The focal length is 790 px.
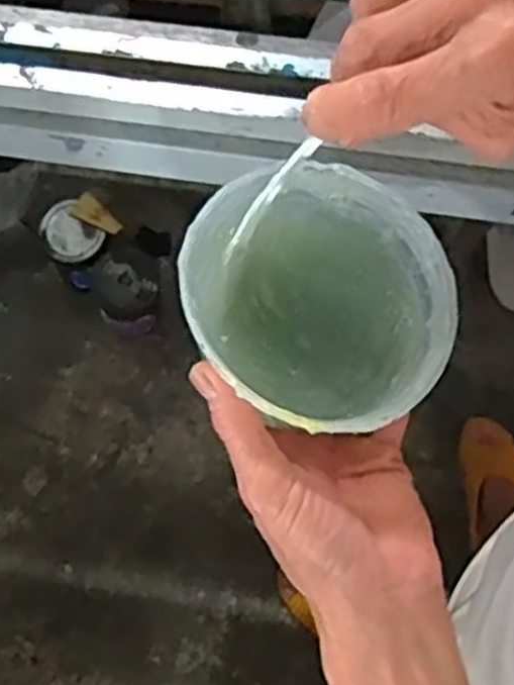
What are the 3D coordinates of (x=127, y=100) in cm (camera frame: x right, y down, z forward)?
(-8.3, -15.4, 48.9)

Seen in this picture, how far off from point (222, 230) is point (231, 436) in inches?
3.46

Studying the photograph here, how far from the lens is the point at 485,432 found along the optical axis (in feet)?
4.00

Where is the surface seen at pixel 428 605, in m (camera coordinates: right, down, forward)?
(0.068, 0.106, 0.340)

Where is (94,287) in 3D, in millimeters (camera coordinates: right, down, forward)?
(-252, -86, 1200)

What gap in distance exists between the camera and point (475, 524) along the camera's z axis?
3.676 feet

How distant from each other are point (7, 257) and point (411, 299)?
1.03 metres

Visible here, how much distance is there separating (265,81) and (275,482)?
0.28 metres

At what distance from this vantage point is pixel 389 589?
13.09 inches

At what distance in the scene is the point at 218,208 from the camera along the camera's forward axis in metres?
0.34

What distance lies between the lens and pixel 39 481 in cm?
117.5

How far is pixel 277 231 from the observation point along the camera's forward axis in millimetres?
363

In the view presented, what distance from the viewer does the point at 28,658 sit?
1.12 metres

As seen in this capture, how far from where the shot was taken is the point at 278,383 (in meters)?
0.35

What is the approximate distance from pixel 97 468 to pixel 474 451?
554 mm

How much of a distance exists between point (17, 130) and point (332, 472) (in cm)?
31.5

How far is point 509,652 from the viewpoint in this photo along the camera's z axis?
400 mm

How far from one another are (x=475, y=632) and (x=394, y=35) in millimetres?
309
